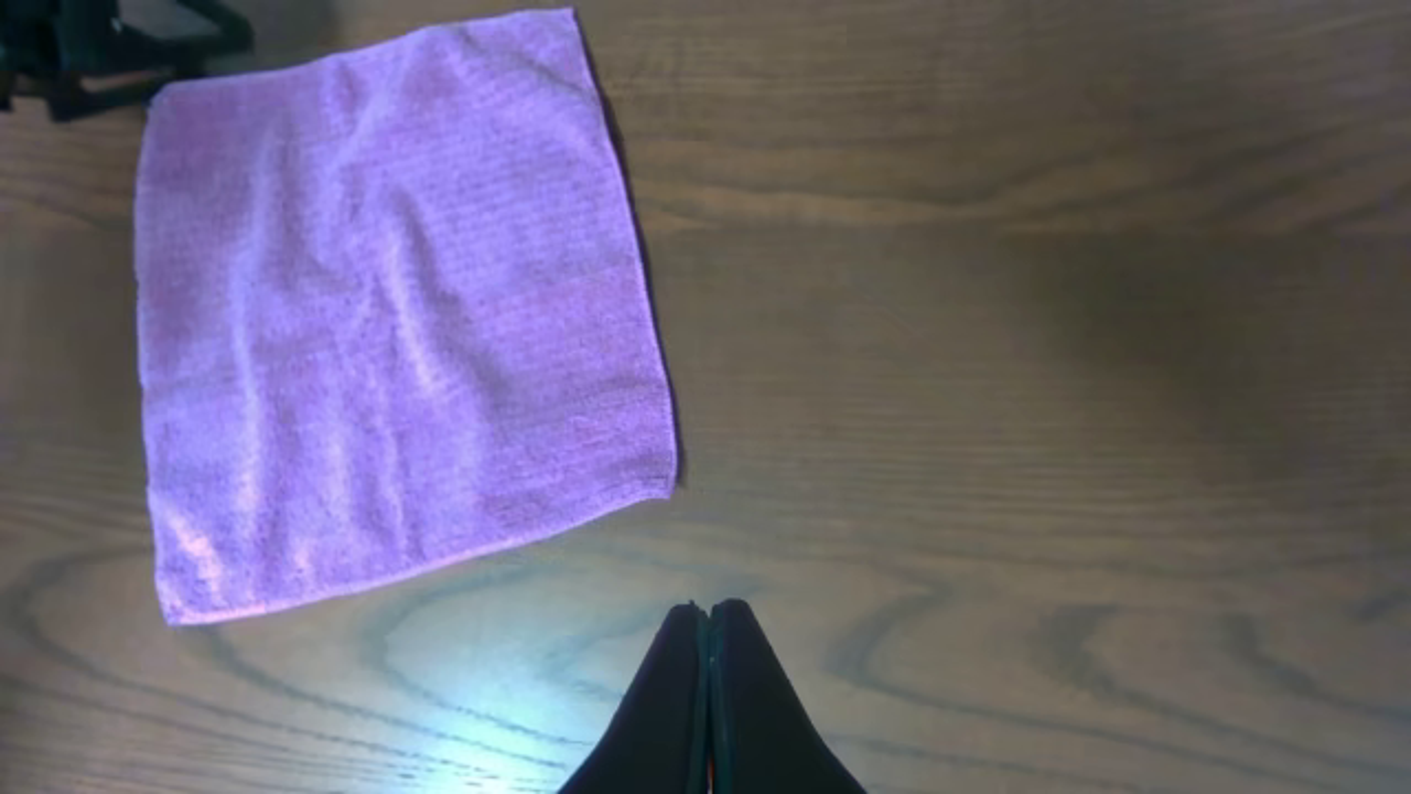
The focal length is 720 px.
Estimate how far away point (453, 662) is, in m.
0.35
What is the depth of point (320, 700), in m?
0.35
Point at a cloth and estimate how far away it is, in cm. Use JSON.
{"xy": [408, 398], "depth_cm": 37.5}
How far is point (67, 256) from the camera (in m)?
0.42
